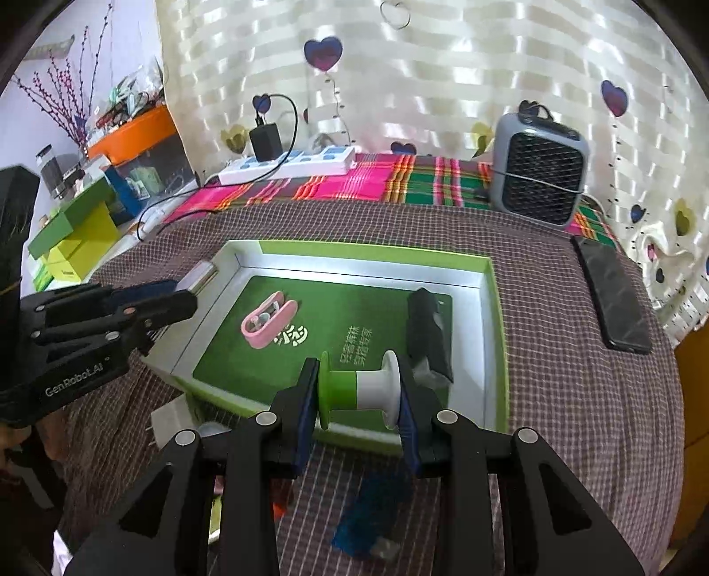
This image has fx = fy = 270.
- In image coordinates, is the small grey fan heater located right or left of the pink clip?
A) left B) right
- B
- Is the small grey fan heater to the right of the white power strip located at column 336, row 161 or to the left of it, in the image?
A) left B) right
- B
- The white power strip stays put; to reach it, must the small grey fan heater move farther from the camera or closer to it?
A) farther B) closer
- A
- Pick down or up: on screen, which way is the small grey fan heater from the pink clip?
A) up B) down
- A
- Looking at the white power strip, would the pink clip have to come closer to the camera or go farther from it to end up there?
A) closer B) farther
- B
- For grasp planning: is the width of the pink clip less than 6 cm?
A) Yes B) No
- A
